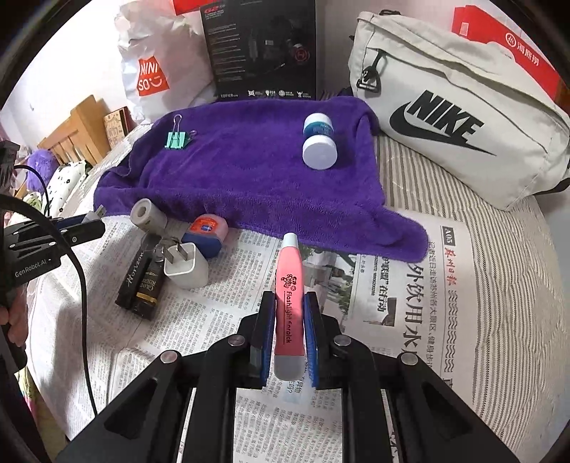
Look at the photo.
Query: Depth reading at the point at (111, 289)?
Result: Roughly 16.3 cm.
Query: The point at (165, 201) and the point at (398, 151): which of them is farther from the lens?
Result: That would be the point at (398, 151).
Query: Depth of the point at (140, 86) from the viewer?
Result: It's 27.6 cm away.
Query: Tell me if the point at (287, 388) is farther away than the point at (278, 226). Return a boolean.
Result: False
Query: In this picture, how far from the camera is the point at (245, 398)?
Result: Estimated at 11.5 cm.
